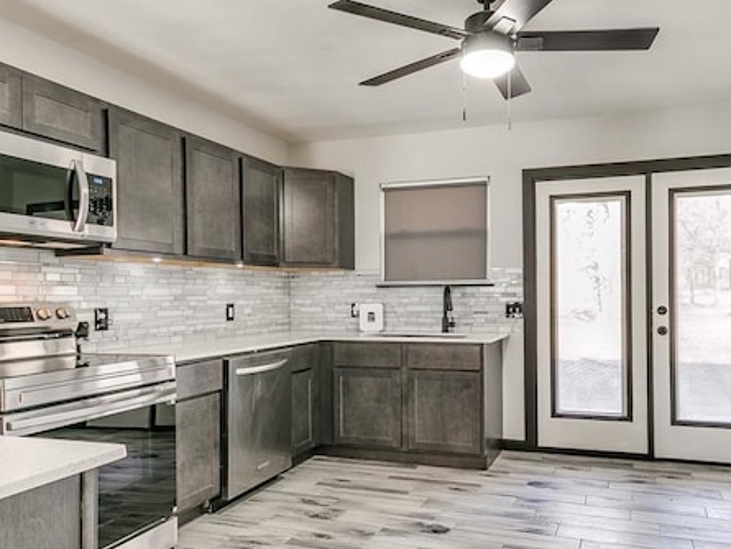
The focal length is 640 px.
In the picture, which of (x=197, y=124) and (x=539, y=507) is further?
(x=197, y=124)

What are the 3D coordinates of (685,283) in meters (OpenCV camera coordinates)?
(2.15, 0.06, 4.13)

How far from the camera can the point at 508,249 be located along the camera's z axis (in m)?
4.63

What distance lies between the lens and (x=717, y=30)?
293 cm

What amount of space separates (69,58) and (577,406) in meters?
3.75

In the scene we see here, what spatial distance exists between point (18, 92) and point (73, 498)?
6.79ft

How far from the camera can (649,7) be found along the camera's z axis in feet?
8.90

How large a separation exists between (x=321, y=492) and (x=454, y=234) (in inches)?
84.0

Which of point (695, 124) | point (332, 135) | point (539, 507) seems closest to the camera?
point (539, 507)

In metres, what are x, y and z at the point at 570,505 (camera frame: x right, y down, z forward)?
(1.11, 1.25, 3.36)

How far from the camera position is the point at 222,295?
14.9 ft

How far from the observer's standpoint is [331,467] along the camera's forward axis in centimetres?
424

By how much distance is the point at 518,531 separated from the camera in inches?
119

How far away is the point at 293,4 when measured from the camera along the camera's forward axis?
9.16ft

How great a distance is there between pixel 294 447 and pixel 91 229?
1.91 meters

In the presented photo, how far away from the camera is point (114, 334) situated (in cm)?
362

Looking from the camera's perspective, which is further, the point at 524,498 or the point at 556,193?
the point at 556,193

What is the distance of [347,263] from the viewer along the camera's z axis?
5011mm

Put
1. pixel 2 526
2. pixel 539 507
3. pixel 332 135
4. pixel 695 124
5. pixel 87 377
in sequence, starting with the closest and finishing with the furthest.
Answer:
pixel 2 526, pixel 87 377, pixel 539 507, pixel 695 124, pixel 332 135

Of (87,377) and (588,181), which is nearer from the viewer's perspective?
(87,377)

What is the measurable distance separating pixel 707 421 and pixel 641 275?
1.05m

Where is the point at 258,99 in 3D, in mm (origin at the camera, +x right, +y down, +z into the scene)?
(-673, -1118, 4174)

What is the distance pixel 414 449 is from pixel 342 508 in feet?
3.03
